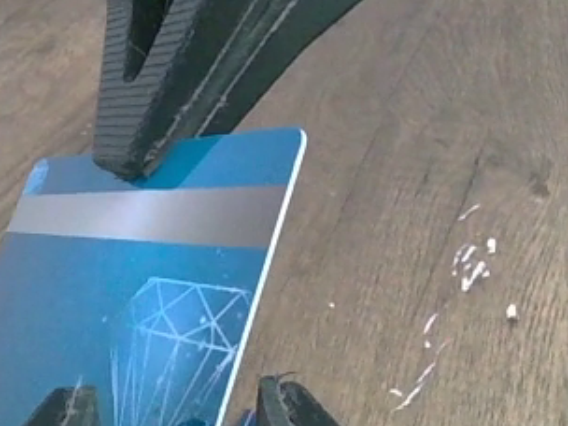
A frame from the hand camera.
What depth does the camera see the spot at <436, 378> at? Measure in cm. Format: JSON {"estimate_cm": 31.8}
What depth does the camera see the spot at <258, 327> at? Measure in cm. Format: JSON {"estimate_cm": 33.8}
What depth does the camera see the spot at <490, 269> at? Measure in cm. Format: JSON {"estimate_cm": 36.2}
